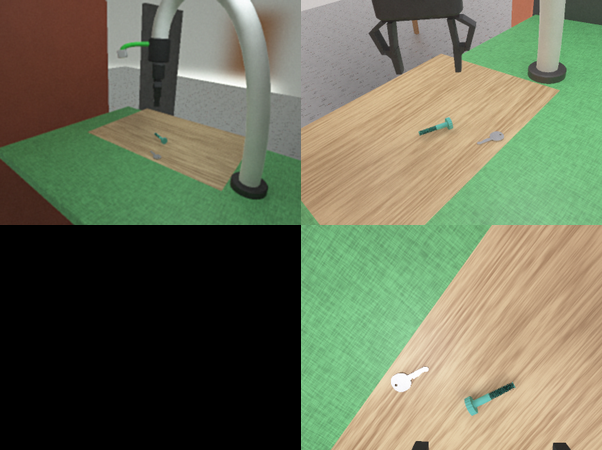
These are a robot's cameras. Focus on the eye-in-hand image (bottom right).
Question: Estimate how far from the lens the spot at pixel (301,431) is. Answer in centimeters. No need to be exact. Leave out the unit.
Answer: 34

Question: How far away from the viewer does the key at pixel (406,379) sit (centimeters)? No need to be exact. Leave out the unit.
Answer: 31

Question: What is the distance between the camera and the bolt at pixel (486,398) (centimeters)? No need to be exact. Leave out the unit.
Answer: 29

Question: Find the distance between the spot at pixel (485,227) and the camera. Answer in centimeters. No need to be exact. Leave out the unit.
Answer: 27

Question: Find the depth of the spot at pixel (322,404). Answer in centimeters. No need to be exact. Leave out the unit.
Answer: 33

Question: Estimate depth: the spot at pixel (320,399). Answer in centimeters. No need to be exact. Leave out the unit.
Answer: 33

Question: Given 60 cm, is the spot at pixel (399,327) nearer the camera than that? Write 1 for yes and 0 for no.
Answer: 1

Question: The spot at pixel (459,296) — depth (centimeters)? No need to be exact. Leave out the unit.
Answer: 28

